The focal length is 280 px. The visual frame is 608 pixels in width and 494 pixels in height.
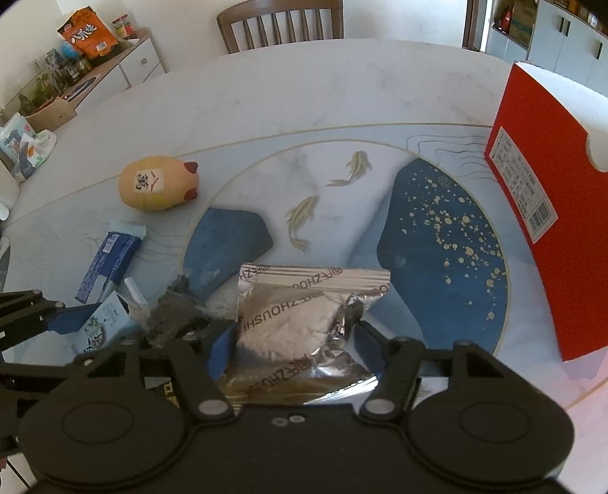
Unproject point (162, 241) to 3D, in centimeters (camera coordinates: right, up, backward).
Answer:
(-11.6, 1.9, -22.1)

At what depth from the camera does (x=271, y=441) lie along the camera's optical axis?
0.047 meters

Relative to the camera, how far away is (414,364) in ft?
0.250

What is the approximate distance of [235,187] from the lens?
0.778 ft

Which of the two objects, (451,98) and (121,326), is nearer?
(121,326)

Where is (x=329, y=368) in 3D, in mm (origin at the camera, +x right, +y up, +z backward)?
(13, -44, -113)

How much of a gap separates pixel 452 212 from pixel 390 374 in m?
0.174

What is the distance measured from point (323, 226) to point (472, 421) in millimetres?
173

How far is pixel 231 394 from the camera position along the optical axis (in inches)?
4.69

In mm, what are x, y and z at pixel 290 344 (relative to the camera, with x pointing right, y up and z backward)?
(-3, -34, -117)

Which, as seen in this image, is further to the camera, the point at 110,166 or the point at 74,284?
the point at 110,166

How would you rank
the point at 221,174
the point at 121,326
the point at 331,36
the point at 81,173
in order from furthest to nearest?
1. the point at 331,36
2. the point at 81,173
3. the point at 221,174
4. the point at 121,326

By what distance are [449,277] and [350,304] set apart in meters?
0.092

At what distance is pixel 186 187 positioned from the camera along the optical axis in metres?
0.212

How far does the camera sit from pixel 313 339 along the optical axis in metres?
0.116

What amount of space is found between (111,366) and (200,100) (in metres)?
0.376

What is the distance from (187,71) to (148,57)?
2.107 feet

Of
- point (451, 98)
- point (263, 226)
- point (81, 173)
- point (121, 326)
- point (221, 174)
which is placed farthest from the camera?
point (81, 173)

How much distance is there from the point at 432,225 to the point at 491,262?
5.4 centimetres

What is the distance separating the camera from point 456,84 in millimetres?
291

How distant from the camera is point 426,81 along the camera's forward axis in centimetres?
29.6

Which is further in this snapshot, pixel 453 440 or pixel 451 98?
pixel 451 98

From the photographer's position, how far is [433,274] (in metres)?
0.178
